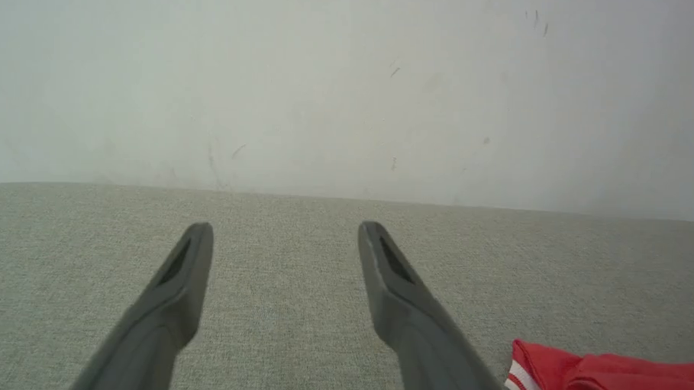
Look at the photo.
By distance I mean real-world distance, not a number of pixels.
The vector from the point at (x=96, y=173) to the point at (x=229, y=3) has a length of 31.0 cm.
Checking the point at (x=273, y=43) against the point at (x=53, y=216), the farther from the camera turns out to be the point at (x=273, y=43).
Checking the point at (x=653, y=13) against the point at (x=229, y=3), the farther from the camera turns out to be the point at (x=653, y=13).
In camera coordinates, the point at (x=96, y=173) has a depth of 49.9 cm.
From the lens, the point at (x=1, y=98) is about 42.3 cm away.
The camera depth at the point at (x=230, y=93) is 46.9 cm.
